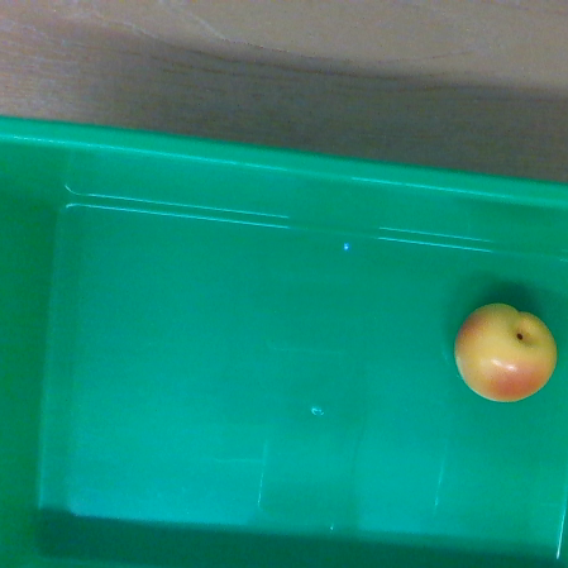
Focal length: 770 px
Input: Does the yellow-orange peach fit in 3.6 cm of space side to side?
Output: no
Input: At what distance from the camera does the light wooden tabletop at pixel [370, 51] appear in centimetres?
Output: 48.9
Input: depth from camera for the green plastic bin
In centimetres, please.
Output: 36.6
